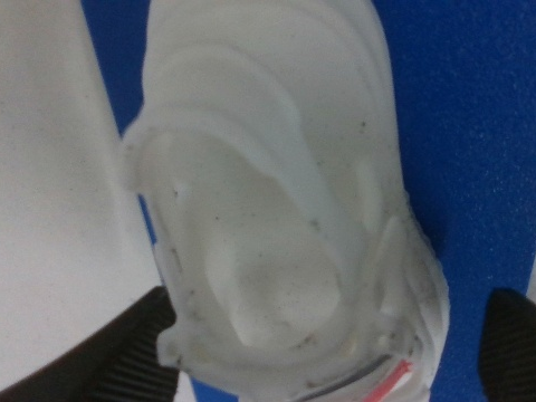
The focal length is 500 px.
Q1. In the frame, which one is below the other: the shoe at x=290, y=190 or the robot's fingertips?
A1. The robot's fingertips

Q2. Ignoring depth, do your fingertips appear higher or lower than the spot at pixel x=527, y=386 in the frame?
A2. Higher

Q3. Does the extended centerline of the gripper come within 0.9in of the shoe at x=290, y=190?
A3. No

